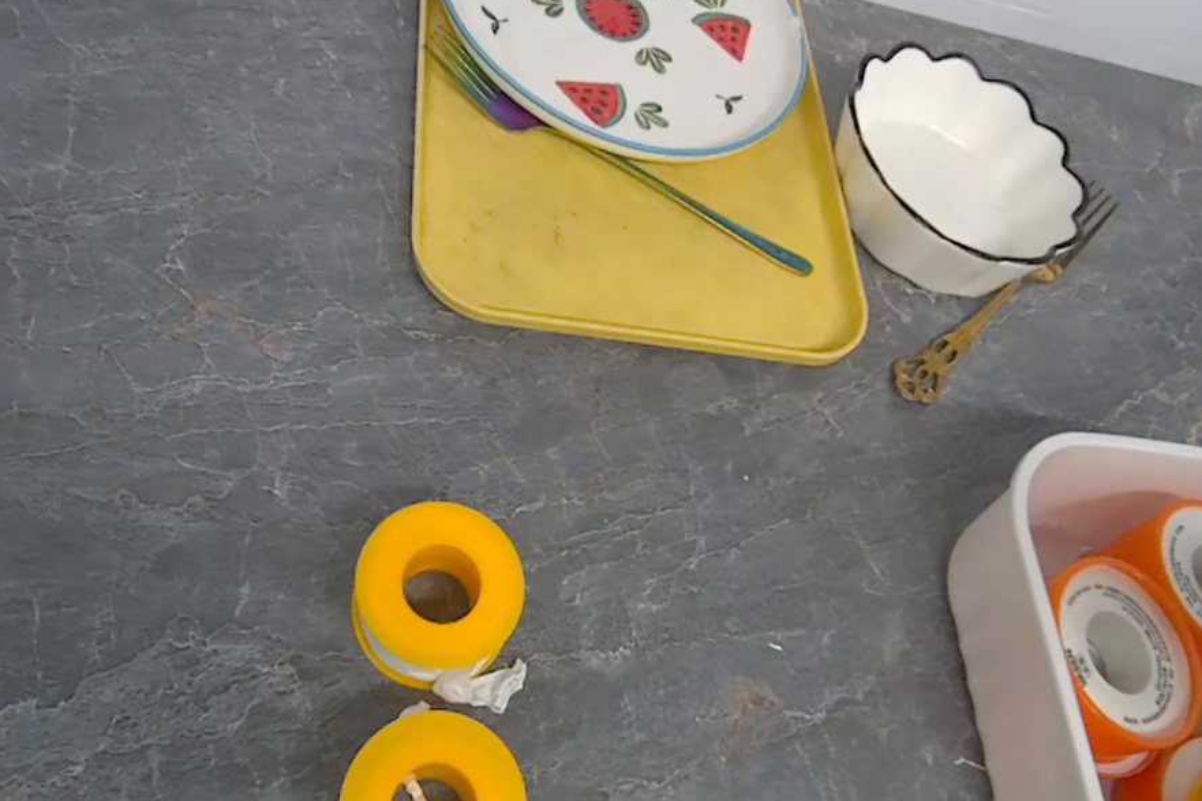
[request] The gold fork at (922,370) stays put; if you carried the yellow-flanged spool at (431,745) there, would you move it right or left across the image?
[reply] right
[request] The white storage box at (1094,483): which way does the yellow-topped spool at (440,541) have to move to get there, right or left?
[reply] right
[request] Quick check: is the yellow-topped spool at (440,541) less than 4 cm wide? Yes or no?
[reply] no
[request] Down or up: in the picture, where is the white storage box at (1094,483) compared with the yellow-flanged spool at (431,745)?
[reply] up
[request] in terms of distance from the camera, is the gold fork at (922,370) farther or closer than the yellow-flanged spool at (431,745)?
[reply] farther
